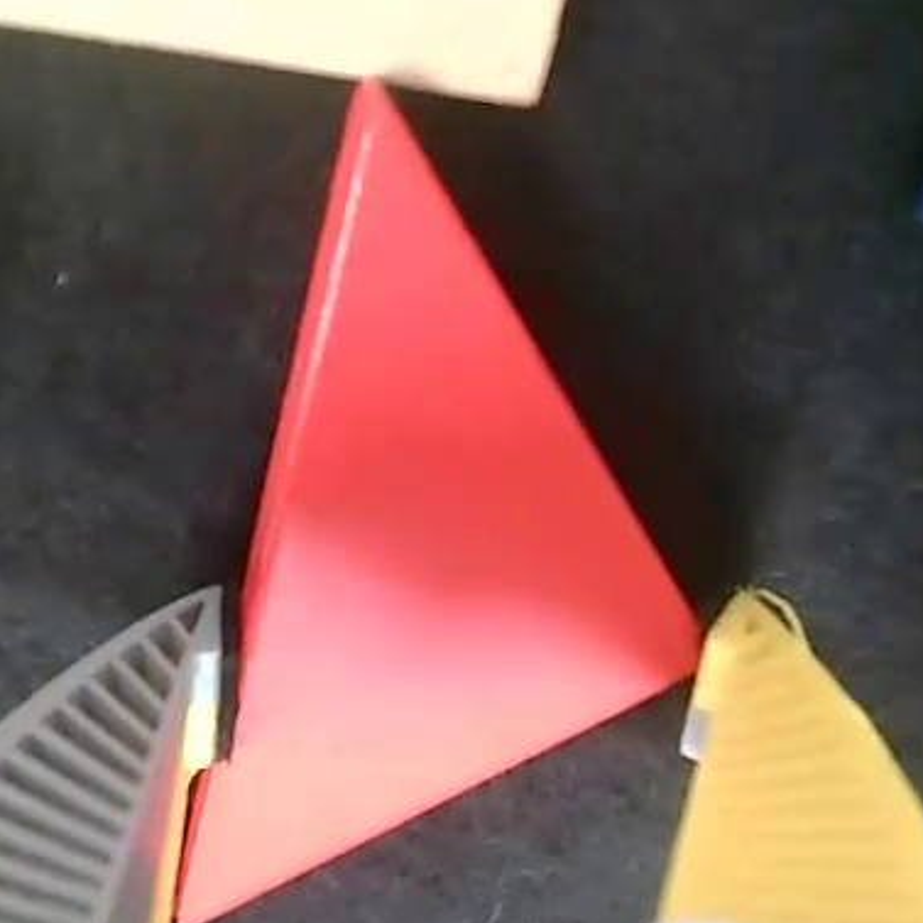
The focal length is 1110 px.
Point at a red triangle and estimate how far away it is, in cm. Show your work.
Location: (461, 598)
Endpoints: (262, 500), (674, 588)
Span in the image = √((674 − 262)² + (588 − 500)²) = 421 px
Actual span ≈ 4.4 cm
Distance = focal length × actual span / span in the image = 1110 × 4.4 / 421 = 11.6 cm
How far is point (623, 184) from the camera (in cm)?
10.3
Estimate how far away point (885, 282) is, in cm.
10.5
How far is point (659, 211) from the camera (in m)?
0.10
